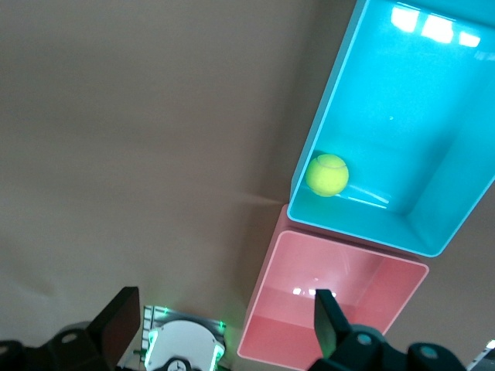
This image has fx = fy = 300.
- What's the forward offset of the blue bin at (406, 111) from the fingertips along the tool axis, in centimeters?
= 30.2
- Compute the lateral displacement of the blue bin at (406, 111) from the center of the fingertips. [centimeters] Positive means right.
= 25.1
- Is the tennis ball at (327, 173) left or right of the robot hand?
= right
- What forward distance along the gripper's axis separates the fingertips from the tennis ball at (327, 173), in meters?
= 0.293
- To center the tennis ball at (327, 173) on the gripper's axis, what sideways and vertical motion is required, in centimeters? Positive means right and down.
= (13.1, -4.6)
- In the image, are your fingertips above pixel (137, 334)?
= yes
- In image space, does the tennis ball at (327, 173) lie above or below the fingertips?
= above
